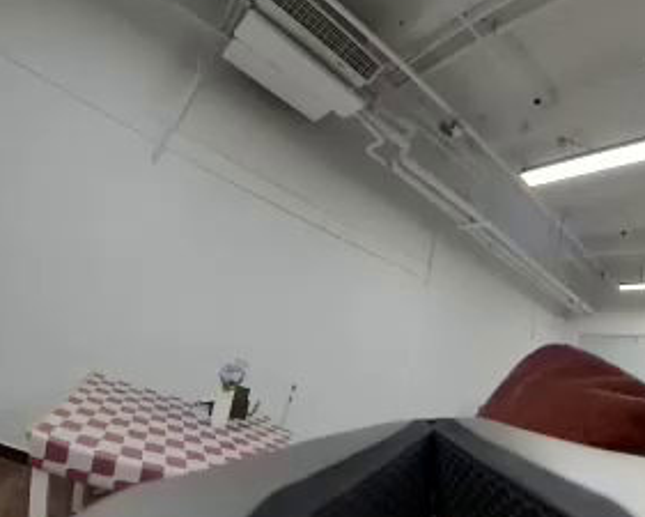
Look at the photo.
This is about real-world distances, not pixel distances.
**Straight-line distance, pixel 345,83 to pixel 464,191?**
1.62 metres

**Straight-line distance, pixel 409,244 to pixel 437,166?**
0.78 metres

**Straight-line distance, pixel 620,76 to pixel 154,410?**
3.56 metres

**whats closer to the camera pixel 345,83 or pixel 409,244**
Pixel 345,83

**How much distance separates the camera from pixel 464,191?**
3.09 metres

